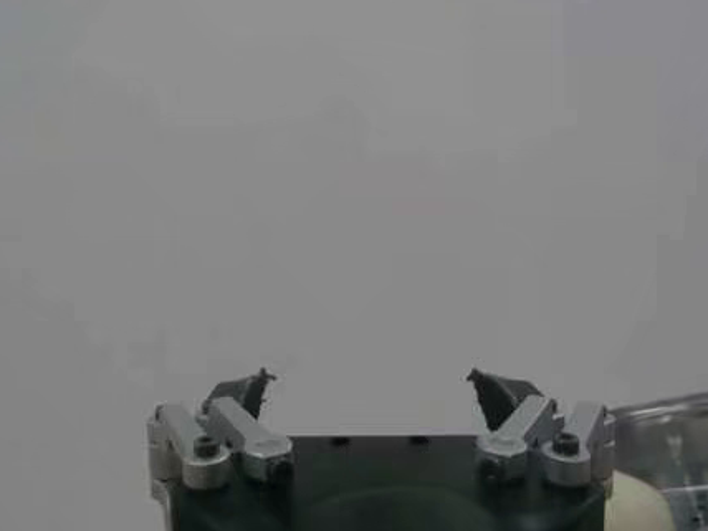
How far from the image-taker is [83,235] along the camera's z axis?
647mm

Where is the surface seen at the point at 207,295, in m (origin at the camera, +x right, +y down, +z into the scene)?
(-0.179, 0.036, 0.663)

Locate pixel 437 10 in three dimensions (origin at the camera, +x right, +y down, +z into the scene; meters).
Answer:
(0.107, -0.327, 0.694)

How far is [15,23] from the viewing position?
0.624m

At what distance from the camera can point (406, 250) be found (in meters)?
0.693

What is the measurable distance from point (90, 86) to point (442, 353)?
0.542 m

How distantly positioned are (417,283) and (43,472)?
502 millimetres

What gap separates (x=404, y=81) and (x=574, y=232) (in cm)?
29.7

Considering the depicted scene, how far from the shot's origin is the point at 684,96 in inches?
29.32

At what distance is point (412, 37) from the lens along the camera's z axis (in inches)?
27.28

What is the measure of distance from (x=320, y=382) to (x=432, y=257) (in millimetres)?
212

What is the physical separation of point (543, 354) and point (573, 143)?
0.281m

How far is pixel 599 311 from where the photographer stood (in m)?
0.717

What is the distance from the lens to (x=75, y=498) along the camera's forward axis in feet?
2.083

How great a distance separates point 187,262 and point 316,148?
0.213 metres

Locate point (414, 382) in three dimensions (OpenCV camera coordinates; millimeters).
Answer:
(75, 147, 686)

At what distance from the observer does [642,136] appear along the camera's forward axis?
0.736 m

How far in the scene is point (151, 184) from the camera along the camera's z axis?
25.88 inches
